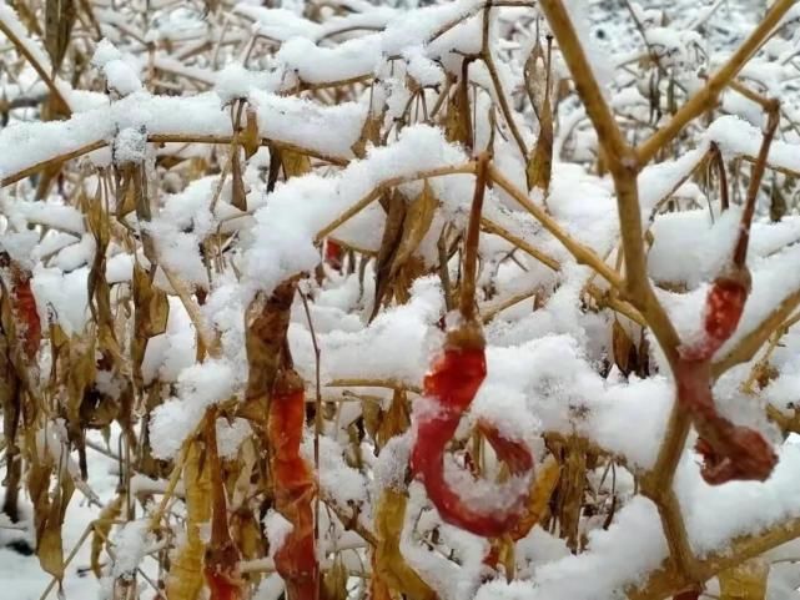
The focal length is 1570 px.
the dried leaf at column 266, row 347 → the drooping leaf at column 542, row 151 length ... 16.7 cm.
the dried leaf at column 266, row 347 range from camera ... 43.6 cm.
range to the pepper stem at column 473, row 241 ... 40.0 cm.
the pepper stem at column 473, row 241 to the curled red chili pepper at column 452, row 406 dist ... 4.2 cm.
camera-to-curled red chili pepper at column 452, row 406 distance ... 39.5 cm.
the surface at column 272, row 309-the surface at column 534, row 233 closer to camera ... The surface at column 272, row 309.
